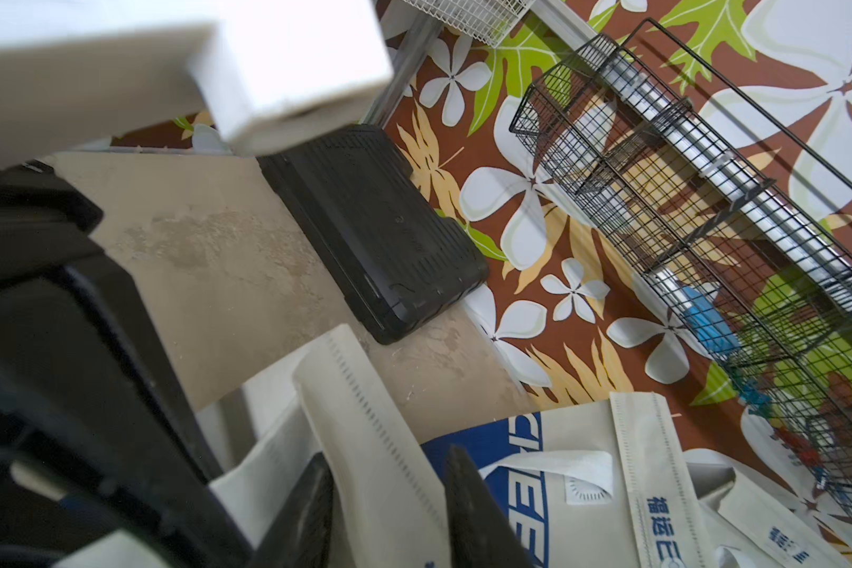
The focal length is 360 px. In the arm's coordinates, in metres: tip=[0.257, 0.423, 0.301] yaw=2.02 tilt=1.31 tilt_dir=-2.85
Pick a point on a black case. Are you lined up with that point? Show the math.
Black case: pixel (400, 256)
Spot straight below the gripper: (381, 475)
Offset right in the image ~ 0.137 m
Offset up in the image ~ 0.344 m
Image right, in the arm's axes = (cos(yaw), sin(yaw)) = (cos(2.02), sin(2.02)) = (-0.434, 0.901)
Image up, in the arm's axes = (-sin(yaw), cos(yaw)) = (-0.901, -0.434)
Move = offset right * image right + offset up * image up = 0.137 * (-0.434, 0.901) + 0.344 * (-0.901, -0.434) = (-0.369, -0.026) m
Target = tip + move = (0.257, 0.423) + (-0.369, -0.026) = (-0.112, 0.397) m
Distance to move = sqrt((-0.369)**2 + (-0.026)**2) = 0.370 m
Lined up (within 0.02 m)? 0.370 >= 0.02, so no
